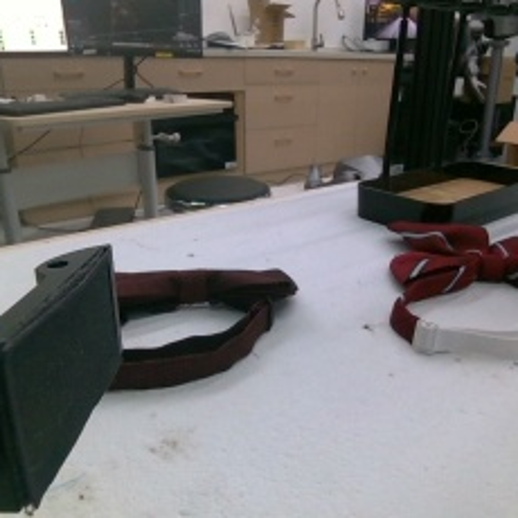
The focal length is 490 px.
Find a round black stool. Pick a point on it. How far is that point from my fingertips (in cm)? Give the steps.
Where the fingertips would meet: pixel (316, 279), depth ≈ 11.4 cm
Round black stool: pixel (203, 192), depth ≈ 142.6 cm
Forward = object depth - fingertip depth = 142.6 - 11.4 = 131.2 cm
Right of the fingertips ≈ -21.7 cm
Down from the fingertips ≈ -16.8 cm
Straight-line distance = √(forward² + right² + down²) = √(131.2² + (-21.7)² + (-16.8)²) = 134.0 cm
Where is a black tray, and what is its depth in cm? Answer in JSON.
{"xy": [386, 208], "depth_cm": 42.6}
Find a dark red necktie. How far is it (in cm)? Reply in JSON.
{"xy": [451, 260], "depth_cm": 31.6}
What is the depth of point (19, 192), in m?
1.698
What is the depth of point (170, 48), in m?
1.876
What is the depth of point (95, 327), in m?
0.087
